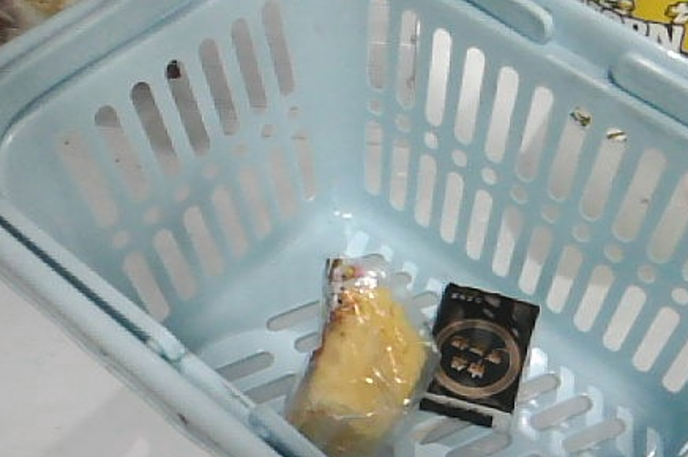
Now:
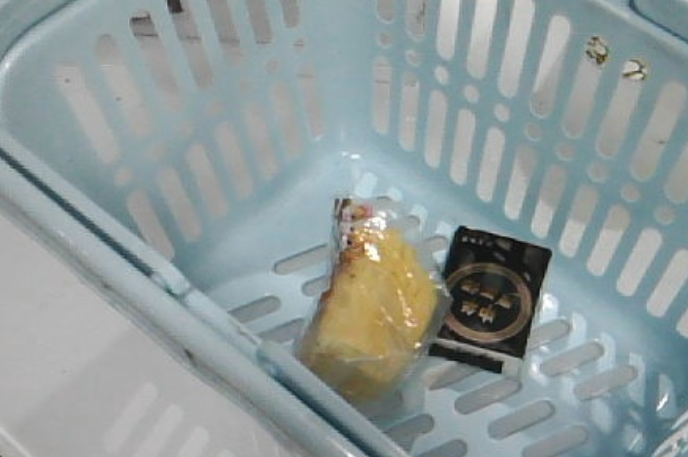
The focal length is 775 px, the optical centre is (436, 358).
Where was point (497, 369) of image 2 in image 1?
[487, 424]
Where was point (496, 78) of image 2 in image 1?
[483, 143]
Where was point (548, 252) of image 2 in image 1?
[535, 309]
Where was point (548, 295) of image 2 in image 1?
[536, 350]
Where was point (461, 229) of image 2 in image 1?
[451, 286]
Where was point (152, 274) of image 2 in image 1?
[147, 340]
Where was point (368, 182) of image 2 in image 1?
[359, 240]
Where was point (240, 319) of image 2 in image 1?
[234, 377]
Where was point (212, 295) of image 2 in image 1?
[206, 355]
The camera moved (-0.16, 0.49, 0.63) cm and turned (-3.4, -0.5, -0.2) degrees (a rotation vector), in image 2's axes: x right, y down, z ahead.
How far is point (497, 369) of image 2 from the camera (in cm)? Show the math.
Match in image 1: (487, 424)
Lens distortion: small
Without the rotation = (487, 424) rotated by (3.4, 0.5, 0.2) degrees = (493, 378)
Shift in y = 378 - 369 = 9 px, too small to triangulate
Estimated depth ≈ 40.6 cm
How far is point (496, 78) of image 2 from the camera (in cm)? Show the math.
Match in image 1: (483, 143)
Lens distortion: small
Without the rotation = (483, 143) rotated by (3.4, 0.5, 0.2) degrees = (492, 93)
Shift in y = 93 - 78 = 15 px
Pixels from centre = 93 - 358 = -265 px
Depth = (focal length · move down - pixels from centre · move ahead) / shift = (775 · 0.49 - (-265) · 0.63) / 15 = (379.75 - (-166.95)) / 15 = 546.7 / 15 = 36.4 cm
